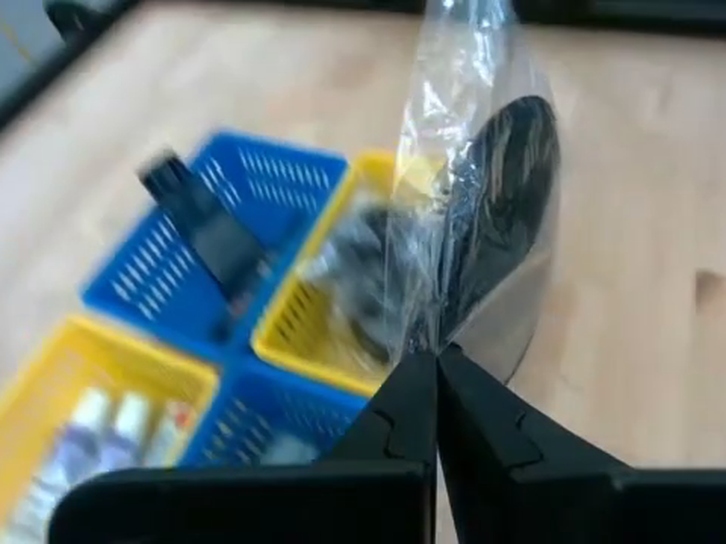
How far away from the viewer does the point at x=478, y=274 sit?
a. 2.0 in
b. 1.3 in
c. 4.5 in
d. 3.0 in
c.
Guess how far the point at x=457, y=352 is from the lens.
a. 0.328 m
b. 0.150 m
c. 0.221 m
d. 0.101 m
d.
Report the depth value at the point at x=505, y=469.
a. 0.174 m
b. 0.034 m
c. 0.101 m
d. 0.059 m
d.
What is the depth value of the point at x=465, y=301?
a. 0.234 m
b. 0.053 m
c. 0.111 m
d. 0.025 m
c.
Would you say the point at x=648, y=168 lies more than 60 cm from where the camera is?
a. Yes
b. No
b.
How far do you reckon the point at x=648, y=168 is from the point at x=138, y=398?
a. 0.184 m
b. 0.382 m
b.
